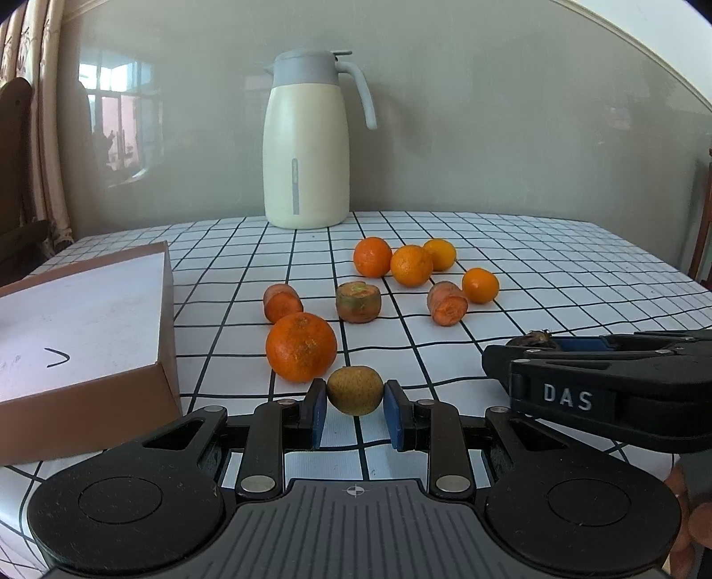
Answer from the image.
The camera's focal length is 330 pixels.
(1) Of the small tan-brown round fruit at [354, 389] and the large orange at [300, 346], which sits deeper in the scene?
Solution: The large orange lies farther out.
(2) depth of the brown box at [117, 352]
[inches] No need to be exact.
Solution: 8 in from the camera.
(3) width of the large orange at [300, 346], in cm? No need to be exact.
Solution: That'd be about 4 cm.
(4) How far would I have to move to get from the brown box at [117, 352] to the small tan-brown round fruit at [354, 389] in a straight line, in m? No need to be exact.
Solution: About 0.19 m apart.
